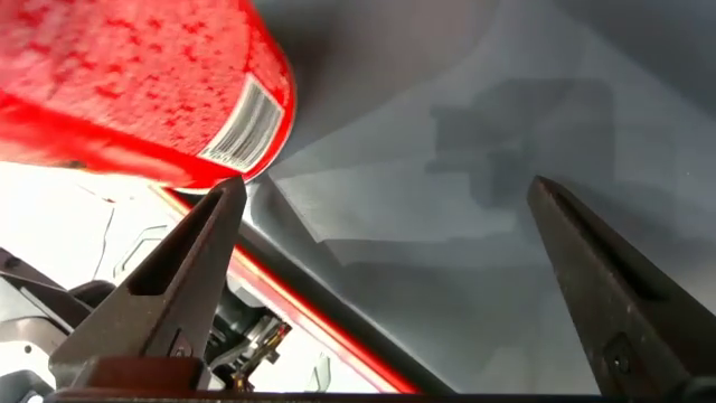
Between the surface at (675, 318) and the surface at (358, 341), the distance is 94 mm.
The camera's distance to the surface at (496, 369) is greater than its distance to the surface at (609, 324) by 48 mm.
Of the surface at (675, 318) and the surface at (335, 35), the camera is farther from the surface at (335, 35).
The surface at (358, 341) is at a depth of 137 mm.
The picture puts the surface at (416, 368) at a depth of 135 mm.
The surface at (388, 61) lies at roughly 140 mm from the camera.
